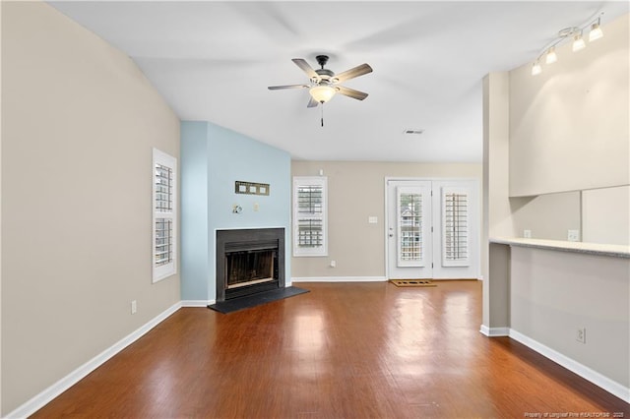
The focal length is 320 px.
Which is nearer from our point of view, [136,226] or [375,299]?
[136,226]

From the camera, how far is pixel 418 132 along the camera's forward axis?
4.93m

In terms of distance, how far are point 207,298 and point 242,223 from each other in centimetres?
122

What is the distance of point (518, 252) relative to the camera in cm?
320

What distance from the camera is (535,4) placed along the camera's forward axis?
7.40 feet

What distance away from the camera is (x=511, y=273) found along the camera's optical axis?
331 cm

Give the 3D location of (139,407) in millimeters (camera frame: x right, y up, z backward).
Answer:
(-1159, -1308, -2117)

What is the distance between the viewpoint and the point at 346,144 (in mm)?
5422

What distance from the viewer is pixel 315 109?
424 centimetres

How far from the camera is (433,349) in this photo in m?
3.03

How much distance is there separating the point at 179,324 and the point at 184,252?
3.47 feet

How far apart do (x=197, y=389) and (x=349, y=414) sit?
1120mm

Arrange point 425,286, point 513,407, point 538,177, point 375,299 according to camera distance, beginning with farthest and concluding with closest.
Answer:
1. point 425,286
2. point 375,299
3. point 538,177
4. point 513,407

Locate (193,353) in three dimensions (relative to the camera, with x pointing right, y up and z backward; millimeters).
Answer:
(-1118, -1327, -2953)

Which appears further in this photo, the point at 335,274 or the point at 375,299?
the point at 335,274

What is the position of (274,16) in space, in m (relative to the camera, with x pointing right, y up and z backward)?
(-0.31, 1.45, -2.41)

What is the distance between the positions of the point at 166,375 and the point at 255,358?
2.32 feet

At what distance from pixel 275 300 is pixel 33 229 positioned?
325cm

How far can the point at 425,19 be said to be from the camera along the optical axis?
7.87ft

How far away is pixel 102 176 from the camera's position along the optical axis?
9.30ft

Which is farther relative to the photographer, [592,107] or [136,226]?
[136,226]

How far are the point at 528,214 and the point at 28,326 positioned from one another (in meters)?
4.31

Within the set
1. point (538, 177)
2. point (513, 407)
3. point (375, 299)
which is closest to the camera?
point (513, 407)
